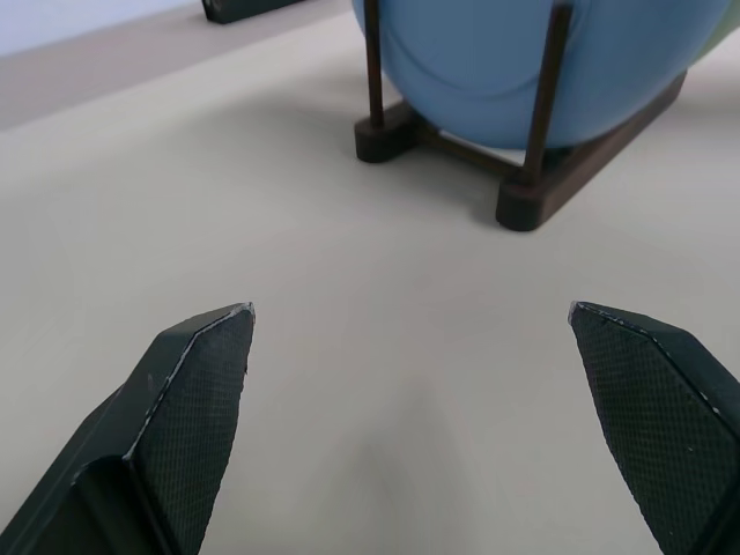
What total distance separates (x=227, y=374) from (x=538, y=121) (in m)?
0.173

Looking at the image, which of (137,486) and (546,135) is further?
(546,135)

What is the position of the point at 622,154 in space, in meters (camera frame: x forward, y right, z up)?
(0.277, 0.155, 0.076)

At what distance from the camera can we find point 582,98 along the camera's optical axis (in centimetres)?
19.3

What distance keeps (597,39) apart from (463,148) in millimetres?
97

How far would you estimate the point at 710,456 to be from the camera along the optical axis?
0.061m

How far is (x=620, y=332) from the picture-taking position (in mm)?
83

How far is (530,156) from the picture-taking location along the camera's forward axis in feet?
0.695

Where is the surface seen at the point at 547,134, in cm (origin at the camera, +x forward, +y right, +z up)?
(21.3, 8.3, 6.7)

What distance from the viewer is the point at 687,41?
0.174 m

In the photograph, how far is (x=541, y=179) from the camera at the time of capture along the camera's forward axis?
8.98 inches

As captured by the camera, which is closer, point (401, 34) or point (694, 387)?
point (694, 387)

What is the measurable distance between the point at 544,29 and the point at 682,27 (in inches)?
1.94

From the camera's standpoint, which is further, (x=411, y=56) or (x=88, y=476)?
(x=411, y=56)

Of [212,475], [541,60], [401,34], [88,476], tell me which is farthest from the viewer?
[401,34]

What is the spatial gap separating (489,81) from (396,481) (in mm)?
175

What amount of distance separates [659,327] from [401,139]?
228 mm

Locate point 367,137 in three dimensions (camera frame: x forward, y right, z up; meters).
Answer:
(0.273, -0.002, 0.084)

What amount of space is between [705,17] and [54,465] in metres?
0.232

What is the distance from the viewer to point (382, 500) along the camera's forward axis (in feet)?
0.415

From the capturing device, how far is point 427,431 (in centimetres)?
14.4

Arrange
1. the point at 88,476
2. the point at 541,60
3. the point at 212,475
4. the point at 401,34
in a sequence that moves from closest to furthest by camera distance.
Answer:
the point at 88,476
the point at 212,475
the point at 541,60
the point at 401,34

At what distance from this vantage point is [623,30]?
168mm
